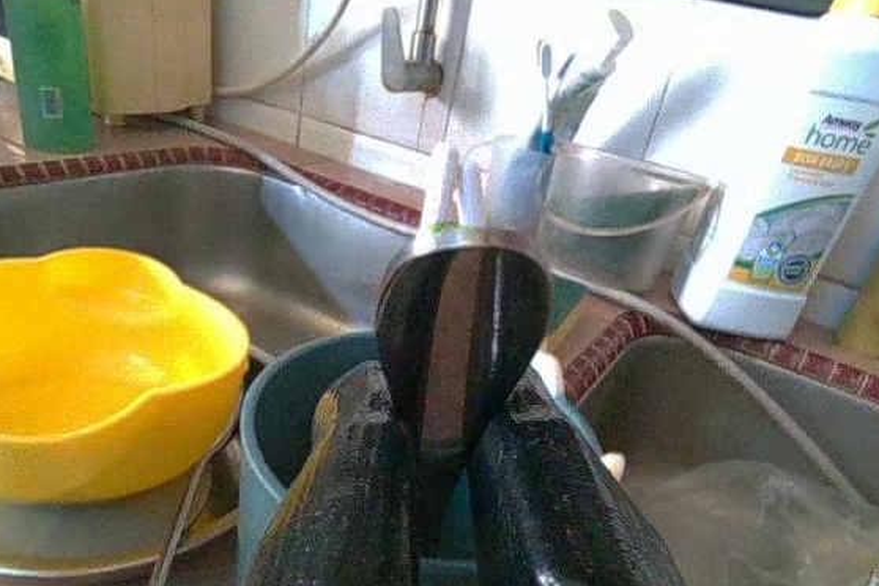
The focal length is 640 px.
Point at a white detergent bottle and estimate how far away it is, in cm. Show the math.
Location: (742, 282)
Edge pixels: (761, 135), (861, 191)
Apparent size = sqrt((861 - 761)**2 + (191 - 135)**2) = 115 px
Actual size ~ 7.0 cm
Distance from the camera = focal length * actual size / apparent size = 640 * 7.0 / 115 = 39.0 cm
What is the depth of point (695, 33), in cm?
47.7
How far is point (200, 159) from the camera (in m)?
0.661
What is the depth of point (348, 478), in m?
0.068
